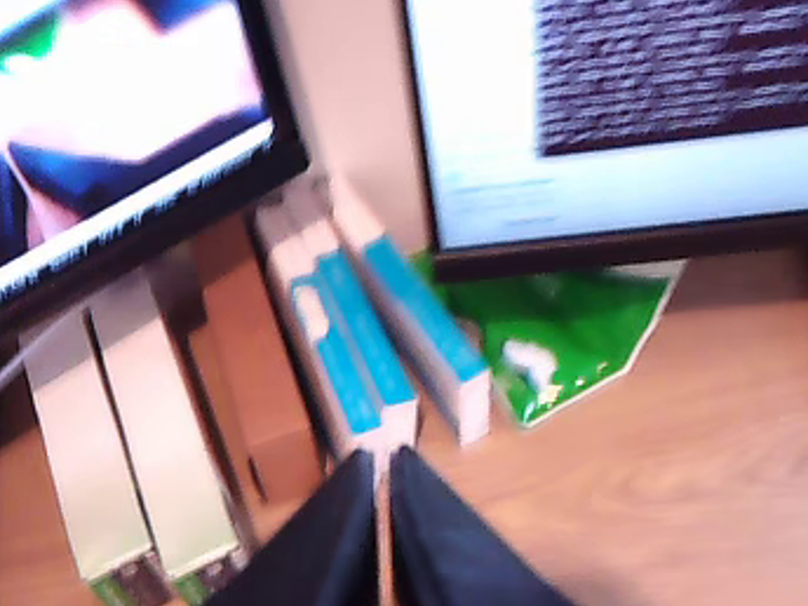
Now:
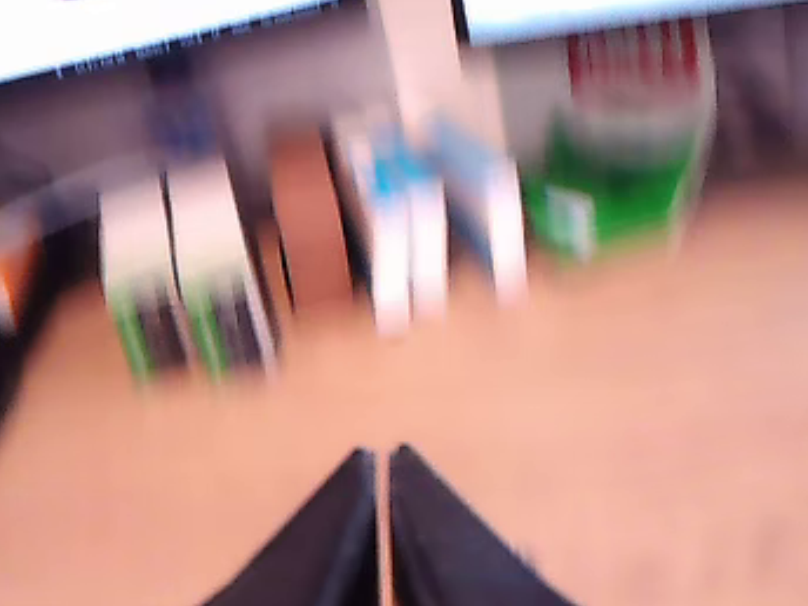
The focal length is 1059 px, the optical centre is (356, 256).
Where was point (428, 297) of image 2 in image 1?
hidden
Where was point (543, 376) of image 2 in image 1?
out of view
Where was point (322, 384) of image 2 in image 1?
out of view
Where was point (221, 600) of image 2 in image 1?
on the gripper
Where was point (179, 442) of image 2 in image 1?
out of view
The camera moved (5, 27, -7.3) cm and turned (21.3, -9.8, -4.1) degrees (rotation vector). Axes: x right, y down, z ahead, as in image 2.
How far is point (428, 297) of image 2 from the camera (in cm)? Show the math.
In image 1: hidden, so can't triangulate
Estimated depth ~ 47.7 cm
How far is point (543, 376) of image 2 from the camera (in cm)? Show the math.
In image 1: out of view, so can't triangulate
Estimated depth ~ 40.4 cm
